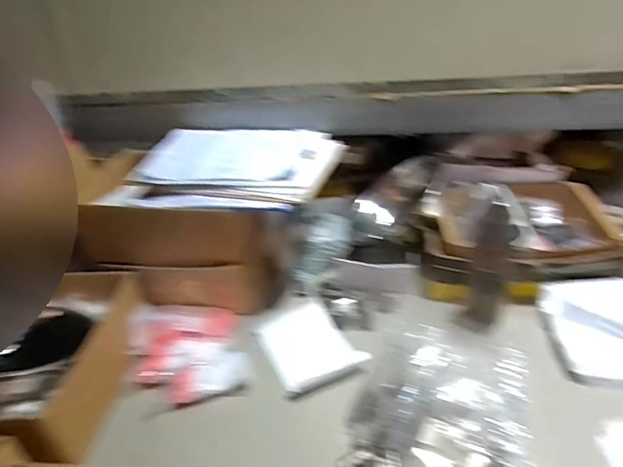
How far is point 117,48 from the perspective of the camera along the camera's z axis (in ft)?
3.353

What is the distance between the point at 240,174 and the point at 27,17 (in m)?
0.481

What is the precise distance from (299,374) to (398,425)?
7.43 inches

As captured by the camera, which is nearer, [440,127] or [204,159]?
[204,159]

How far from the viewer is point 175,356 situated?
0.763 m

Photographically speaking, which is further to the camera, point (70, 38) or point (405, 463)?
point (70, 38)

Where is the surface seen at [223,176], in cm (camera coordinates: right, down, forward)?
(-15.3, -10.0, 81.5)

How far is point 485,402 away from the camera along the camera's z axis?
1.996 feet

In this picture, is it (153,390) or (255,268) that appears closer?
(153,390)

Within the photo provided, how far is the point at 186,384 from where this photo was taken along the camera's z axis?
0.732 metres

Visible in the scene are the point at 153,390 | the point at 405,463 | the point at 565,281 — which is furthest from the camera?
the point at 565,281

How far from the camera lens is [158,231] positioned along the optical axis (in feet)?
2.695

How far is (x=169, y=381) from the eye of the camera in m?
0.743

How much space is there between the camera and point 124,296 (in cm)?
82.8

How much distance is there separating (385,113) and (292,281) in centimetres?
41.1

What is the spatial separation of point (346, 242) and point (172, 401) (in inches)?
17.80

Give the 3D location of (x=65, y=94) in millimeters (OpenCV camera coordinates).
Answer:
(-479, -271, 922)

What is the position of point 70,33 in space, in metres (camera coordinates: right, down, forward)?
(-0.479, -0.397, 0.942)

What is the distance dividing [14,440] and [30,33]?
2.316ft

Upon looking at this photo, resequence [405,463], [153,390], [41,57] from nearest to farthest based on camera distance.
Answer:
[405,463]
[153,390]
[41,57]

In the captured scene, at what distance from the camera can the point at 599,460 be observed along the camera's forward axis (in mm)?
565

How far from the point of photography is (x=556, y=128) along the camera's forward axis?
94.9 centimetres

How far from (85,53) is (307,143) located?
0.519 m
